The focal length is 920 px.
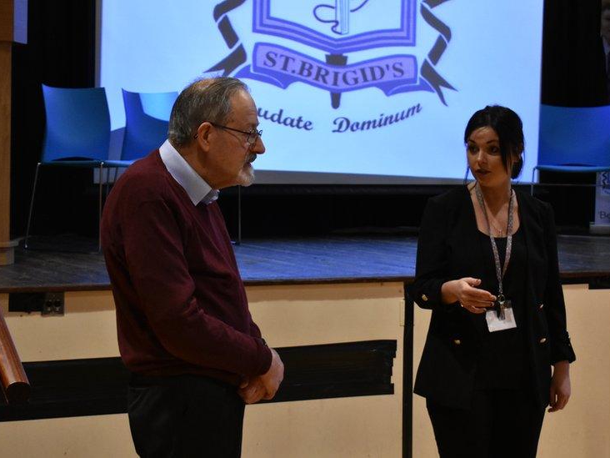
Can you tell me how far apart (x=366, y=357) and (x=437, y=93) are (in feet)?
9.84

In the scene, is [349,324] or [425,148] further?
[425,148]

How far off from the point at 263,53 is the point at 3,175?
2.19 metres

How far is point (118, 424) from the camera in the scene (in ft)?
10.6

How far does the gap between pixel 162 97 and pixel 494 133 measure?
3.41 metres

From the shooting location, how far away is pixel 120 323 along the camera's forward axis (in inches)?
71.1

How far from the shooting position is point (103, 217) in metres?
1.75

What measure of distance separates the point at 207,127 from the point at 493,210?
86 cm

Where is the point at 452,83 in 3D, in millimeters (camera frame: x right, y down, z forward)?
(980, -971, 6104)

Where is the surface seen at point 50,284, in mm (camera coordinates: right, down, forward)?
(-875, 192, 3177)

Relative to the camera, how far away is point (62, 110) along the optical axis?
5.11 metres

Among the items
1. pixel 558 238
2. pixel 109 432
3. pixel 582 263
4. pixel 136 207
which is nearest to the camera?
pixel 136 207

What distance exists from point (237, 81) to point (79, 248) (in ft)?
10.8

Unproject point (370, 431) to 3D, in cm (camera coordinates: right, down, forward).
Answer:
(25, 78, 352)

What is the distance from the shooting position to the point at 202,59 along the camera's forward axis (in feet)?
18.4

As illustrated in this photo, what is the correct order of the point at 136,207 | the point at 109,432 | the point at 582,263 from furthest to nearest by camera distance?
the point at 582,263 → the point at 109,432 → the point at 136,207

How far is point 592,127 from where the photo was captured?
598 cm

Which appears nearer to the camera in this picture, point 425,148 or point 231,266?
point 231,266

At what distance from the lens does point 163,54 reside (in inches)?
218

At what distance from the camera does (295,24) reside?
5791mm

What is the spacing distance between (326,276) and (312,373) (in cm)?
37

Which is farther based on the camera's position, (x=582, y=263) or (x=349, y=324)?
(x=582, y=263)

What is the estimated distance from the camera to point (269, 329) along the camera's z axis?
11.1 ft
